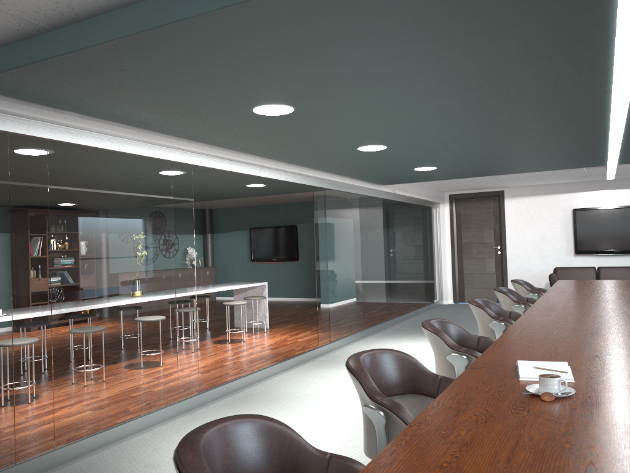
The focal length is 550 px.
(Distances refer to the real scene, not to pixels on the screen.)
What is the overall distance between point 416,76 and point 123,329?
2431mm

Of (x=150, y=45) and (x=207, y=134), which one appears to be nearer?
(x=150, y=45)

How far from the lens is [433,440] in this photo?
53.7 inches

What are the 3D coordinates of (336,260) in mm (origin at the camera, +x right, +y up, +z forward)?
(253, -290, 6509)

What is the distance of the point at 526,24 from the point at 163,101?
6.18ft

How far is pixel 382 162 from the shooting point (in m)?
5.51

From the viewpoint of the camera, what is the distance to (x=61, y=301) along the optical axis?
3203 millimetres

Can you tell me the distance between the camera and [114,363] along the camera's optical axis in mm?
3524

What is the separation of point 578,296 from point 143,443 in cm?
360

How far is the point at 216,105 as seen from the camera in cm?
313

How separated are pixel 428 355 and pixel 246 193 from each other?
12.1 ft

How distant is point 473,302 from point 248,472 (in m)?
2.96

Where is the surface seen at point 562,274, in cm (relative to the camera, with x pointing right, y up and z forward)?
(410, -63, 906)

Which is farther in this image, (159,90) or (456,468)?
(159,90)

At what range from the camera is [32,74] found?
8.17 ft

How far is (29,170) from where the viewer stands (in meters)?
3.06

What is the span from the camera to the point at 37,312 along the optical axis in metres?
3.06

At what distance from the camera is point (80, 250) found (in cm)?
333

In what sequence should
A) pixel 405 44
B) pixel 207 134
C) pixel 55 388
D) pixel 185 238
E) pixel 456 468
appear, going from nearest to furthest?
pixel 456 468 → pixel 405 44 → pixel 55 388 → pixel 207 134 → pixel 185 238

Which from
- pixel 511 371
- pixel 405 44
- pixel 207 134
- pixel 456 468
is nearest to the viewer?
pixel 456 468

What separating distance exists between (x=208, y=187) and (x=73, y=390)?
4.24m

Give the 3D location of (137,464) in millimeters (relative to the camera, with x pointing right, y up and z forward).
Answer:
(-1009, -1296, 3102)

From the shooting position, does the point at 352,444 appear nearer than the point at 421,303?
Yes
